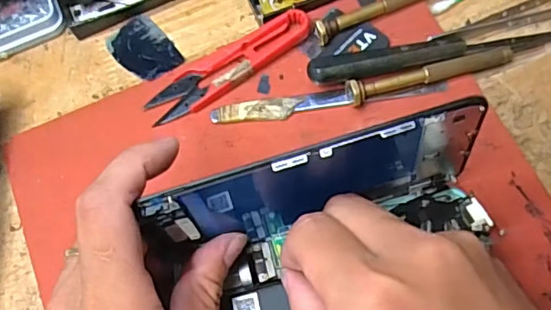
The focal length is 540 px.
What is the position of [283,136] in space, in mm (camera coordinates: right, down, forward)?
(4, -10, 292)

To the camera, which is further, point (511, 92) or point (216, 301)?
point (511, 92)

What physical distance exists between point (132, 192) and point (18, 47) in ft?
0.59

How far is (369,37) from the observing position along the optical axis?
305 mm

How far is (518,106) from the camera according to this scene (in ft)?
0.96

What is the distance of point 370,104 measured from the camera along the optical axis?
294mm

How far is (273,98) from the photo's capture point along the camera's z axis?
298mm

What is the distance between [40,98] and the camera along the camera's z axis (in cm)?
31.7

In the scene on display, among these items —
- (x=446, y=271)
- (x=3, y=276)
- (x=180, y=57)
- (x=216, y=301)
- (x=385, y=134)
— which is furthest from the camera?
(x=180, y=57)

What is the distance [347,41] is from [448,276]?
0.541ft

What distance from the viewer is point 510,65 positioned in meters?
0.30

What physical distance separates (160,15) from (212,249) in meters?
0.16

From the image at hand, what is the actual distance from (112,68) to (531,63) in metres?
0.24

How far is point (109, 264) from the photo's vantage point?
0.19 meters

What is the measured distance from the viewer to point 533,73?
299 millimetres

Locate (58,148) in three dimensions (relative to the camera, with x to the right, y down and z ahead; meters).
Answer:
(-0.120, -0.003, 0.298)

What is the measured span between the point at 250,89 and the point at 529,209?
0.16 m

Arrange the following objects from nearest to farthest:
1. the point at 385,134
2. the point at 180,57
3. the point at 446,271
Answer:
the point at 446,271 → the point at 385,134 → the point at 180,57

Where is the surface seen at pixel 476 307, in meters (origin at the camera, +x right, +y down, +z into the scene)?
(0.067, 0.051, 0.178)

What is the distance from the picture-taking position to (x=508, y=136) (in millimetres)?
283

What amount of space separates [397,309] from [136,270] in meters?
0.09

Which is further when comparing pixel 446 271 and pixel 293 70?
pixel 293 70
